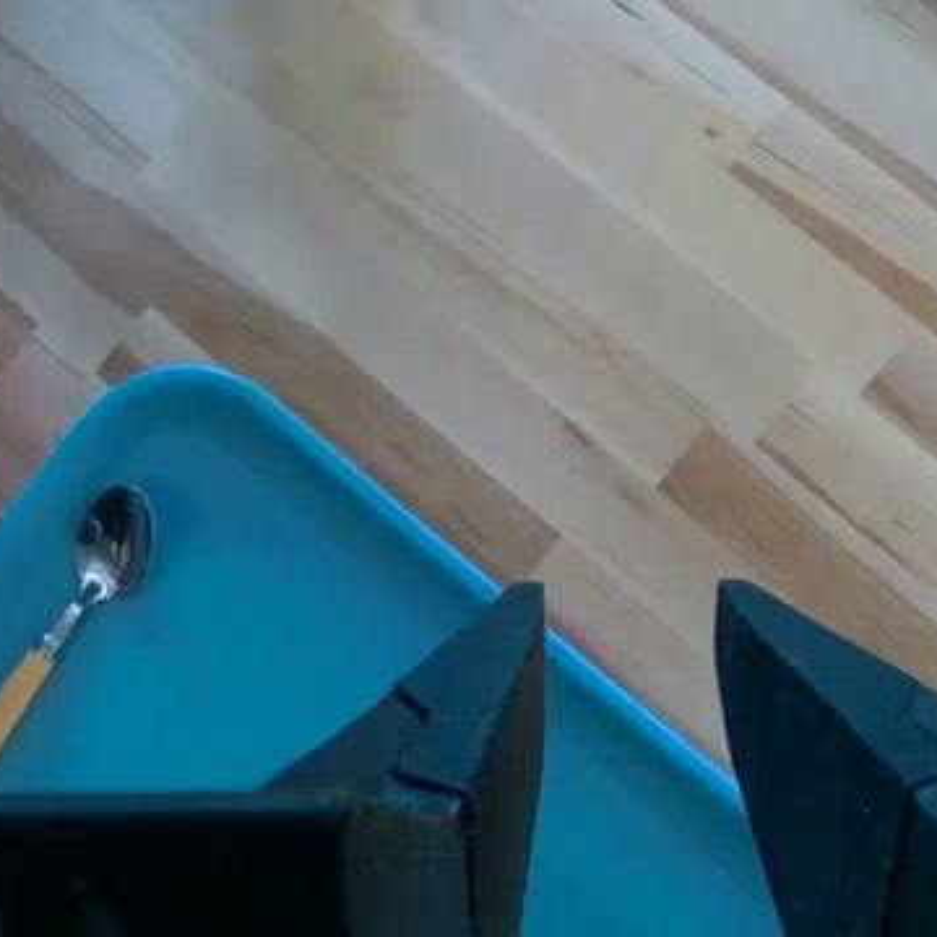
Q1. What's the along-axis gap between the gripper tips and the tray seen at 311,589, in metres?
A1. about 0.260m

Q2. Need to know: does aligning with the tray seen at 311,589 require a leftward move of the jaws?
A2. yes

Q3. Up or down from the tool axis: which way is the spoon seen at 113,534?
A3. down

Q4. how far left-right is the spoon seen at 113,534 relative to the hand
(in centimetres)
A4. left: 21.8cm

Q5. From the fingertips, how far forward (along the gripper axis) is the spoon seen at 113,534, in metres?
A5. about 0.258m

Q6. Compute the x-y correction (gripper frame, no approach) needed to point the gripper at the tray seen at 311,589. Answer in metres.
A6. left: 0.129m and down: 0.139m

